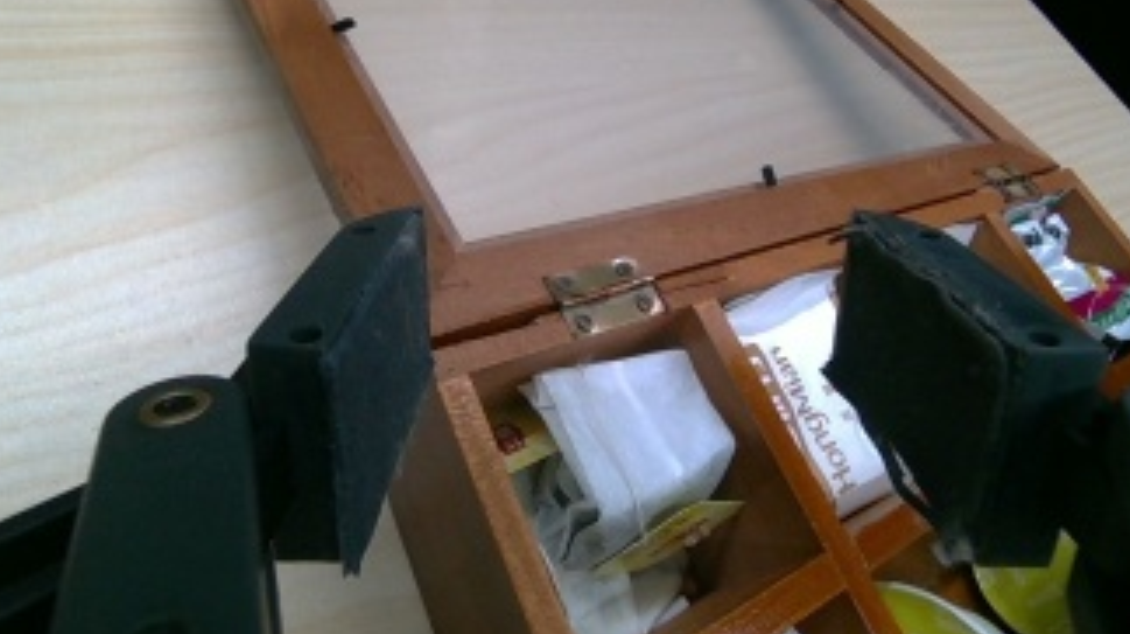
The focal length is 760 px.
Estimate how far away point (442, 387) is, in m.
0.133
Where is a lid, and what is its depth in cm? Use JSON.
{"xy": [453, 15], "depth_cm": 24.9}
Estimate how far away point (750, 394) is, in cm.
16.0
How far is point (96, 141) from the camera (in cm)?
18.6
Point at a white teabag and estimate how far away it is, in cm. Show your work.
Pixel: (641, 436)
Opposite edges: (545, 472), (731, 441)
Apparent size = sqrt((731 - 545)^2 + (472 - 441)^2) = 189 px
Real size ≈ 3.9 cm
Distance from the camera = focal length * real size / apparent size = 760 * 3.9 / 189 = 15.7 cm
